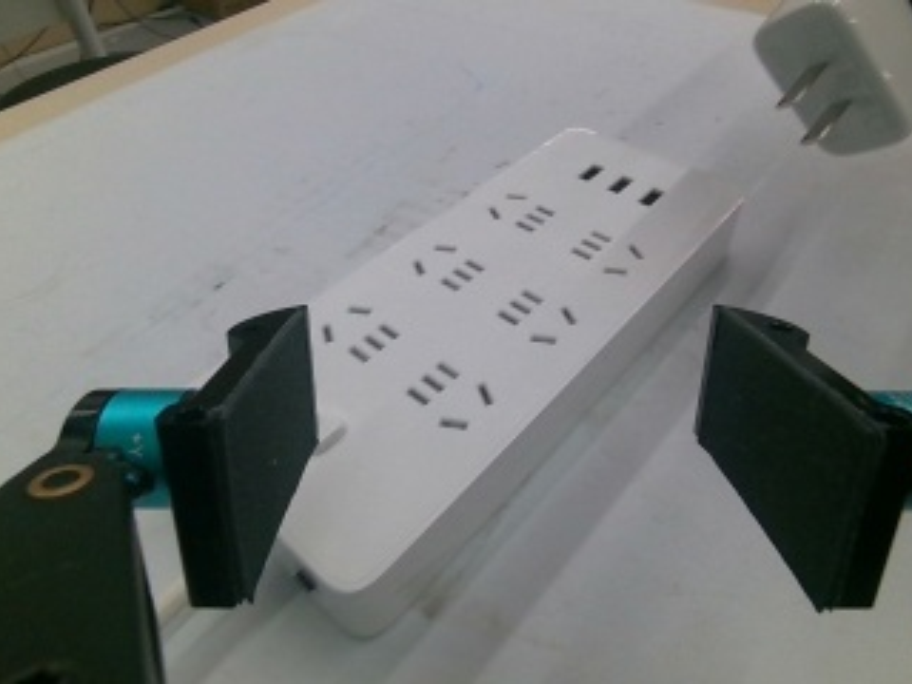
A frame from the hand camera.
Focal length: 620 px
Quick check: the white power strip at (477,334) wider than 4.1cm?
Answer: yes
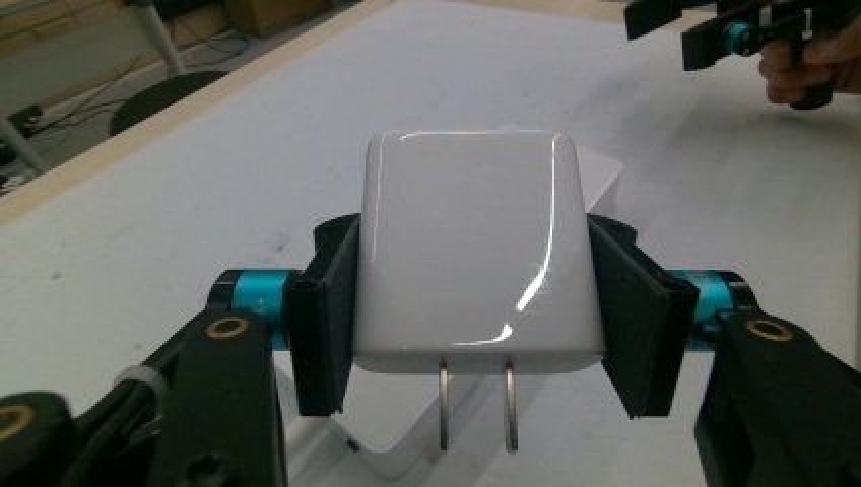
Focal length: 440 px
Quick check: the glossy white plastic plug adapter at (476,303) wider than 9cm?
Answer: no
